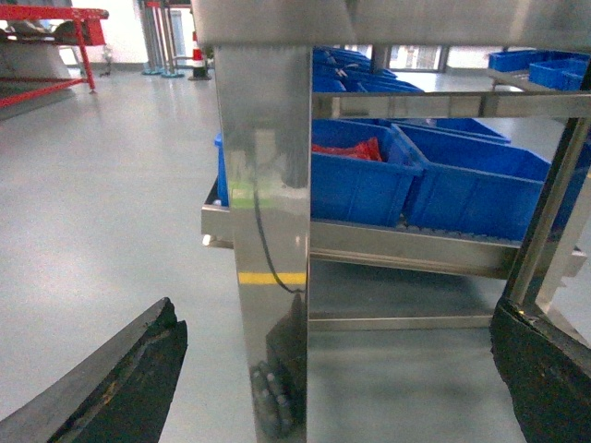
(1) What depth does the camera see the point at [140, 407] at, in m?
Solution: 0.08m or so.
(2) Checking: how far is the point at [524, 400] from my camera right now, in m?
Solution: Roughly 0.09m from the viewpoint.
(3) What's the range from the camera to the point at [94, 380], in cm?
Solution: Its depth is about 7cm.
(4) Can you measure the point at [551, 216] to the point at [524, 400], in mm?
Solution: My estimate is 867mm.
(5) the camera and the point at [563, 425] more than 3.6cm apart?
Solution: yep
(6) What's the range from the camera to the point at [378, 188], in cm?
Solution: Maybe 89cm.
